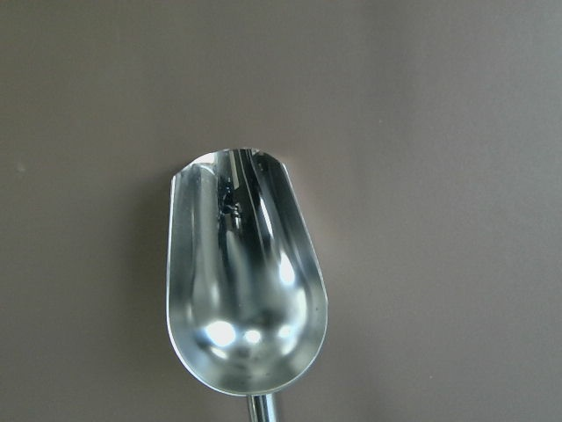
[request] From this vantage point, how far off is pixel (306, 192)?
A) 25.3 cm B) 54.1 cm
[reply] A)
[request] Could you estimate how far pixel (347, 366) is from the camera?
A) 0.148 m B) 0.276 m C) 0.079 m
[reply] B)
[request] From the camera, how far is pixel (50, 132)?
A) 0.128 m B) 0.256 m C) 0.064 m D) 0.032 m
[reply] B)
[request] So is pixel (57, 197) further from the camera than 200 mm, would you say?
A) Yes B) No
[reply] A)
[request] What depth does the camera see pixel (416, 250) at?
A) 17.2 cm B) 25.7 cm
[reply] B)
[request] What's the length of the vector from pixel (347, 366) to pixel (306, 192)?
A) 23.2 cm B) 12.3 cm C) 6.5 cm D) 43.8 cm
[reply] B)
